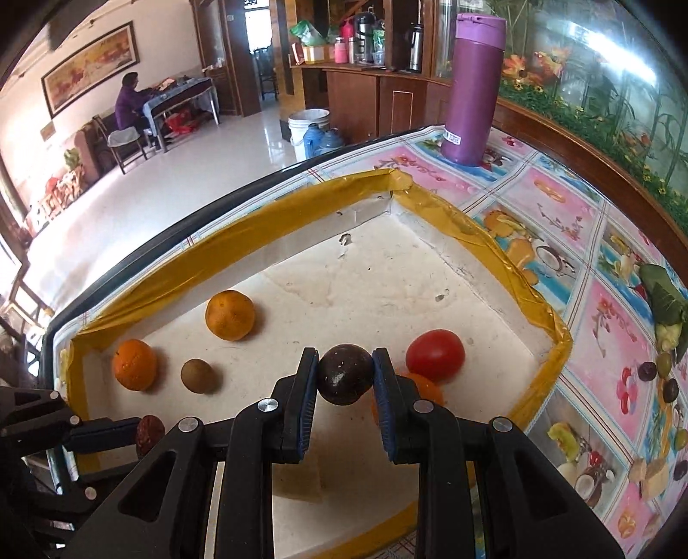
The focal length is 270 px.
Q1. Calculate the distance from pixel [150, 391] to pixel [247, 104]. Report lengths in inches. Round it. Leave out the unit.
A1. 153

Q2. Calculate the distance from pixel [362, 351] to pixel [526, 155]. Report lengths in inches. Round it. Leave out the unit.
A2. 17

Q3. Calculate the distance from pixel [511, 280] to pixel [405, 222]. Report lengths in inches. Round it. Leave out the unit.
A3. 4

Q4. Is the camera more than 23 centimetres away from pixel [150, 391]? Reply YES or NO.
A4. NO

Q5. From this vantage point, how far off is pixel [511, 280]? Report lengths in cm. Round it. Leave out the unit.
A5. 15

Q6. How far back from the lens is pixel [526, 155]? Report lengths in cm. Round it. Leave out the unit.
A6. 31

